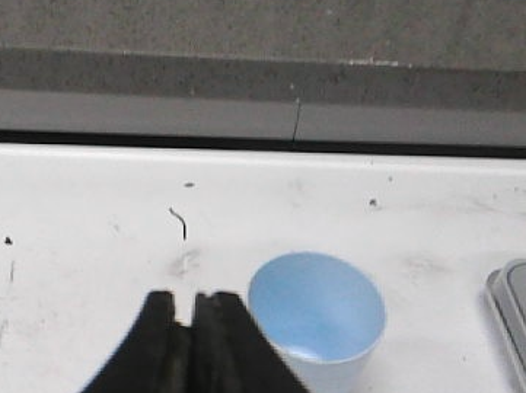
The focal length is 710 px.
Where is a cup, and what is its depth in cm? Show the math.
Location: (318, 309)
Edges: (267, 263), (366, 362)
Apparent size = √((366 - 267)² + (362 - 263)²) = 140 px
Actual size ≈ 7.9 cm
Distance = focal length × actual size / apparent size = 710 × 7.9 / 140 = 40.1 cm
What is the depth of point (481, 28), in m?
0.598
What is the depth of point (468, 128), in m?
0.604
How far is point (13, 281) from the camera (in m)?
0.489
